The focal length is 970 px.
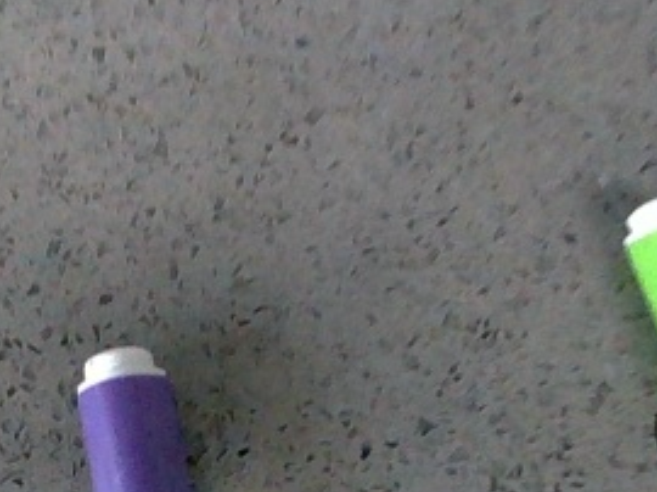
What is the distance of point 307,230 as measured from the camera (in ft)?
0.597

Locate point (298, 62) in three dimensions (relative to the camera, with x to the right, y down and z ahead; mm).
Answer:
(-6, -37, 194)

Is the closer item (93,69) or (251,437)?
(251,437)

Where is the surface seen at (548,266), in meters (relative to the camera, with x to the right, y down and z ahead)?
(0.039, 0.003, 0.182)

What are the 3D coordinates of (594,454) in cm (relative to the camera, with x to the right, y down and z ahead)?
(4.3, 3.4, 17.1)

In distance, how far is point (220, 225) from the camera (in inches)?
7.14

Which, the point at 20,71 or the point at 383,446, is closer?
the point at 383,446

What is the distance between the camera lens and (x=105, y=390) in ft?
0.510

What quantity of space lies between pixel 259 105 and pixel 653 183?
74mm

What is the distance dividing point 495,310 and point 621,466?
0.032 m

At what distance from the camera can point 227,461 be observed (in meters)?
0.167

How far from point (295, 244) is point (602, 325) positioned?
55 millimetres

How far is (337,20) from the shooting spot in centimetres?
19.8

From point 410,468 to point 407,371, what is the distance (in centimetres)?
1.6

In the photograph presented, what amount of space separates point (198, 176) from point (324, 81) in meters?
0.032

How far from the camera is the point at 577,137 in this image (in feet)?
0.630

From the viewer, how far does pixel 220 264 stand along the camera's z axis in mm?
179

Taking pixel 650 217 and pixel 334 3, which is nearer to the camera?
pixel 650 217

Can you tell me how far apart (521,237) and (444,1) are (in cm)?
5.2

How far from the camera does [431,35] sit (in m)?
0.198

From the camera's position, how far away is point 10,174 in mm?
182
